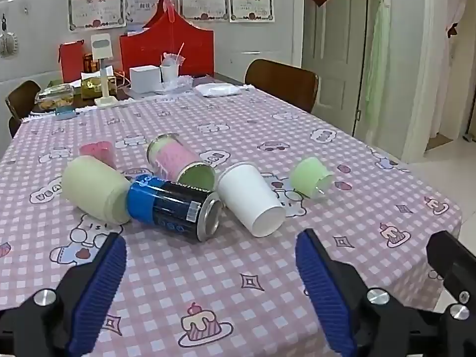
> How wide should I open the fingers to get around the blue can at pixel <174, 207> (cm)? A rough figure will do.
6 cm
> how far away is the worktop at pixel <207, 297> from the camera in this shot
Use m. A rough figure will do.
0.30 m
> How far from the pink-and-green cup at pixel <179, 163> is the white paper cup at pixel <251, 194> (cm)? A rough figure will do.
12 cm
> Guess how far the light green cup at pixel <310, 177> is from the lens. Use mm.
444 mm
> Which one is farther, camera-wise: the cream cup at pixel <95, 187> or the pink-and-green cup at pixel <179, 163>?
the pink-and-green cup
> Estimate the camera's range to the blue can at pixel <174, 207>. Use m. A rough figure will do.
0.37 m
